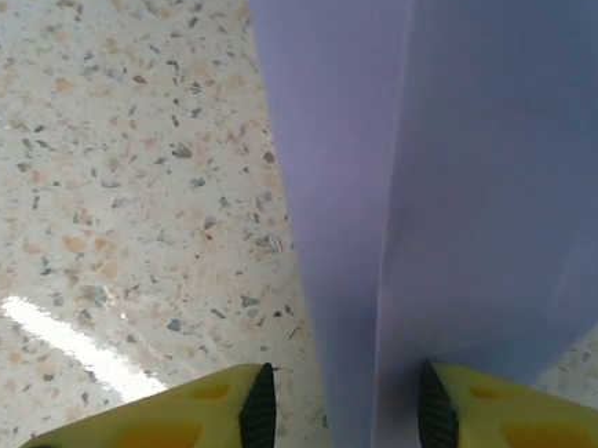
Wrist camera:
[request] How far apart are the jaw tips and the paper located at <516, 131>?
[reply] 6.8 centimetres
